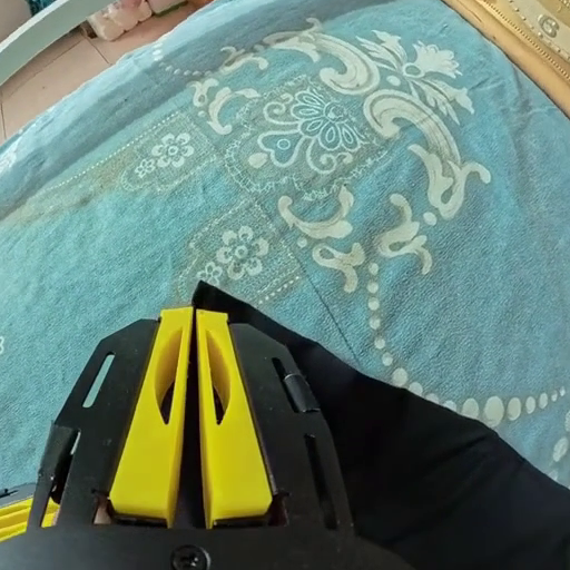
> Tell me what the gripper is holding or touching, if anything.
A piece of black fabric
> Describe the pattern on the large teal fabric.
It has pale flowers, curling scrolls and lines of dots.
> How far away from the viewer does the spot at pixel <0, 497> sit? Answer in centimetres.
15.7 cm
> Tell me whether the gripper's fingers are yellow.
Yes, the gripper's fingers are yellow.
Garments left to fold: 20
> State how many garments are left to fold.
20 garments
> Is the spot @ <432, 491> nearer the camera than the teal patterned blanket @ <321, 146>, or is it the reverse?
the spot @ <432, 491>
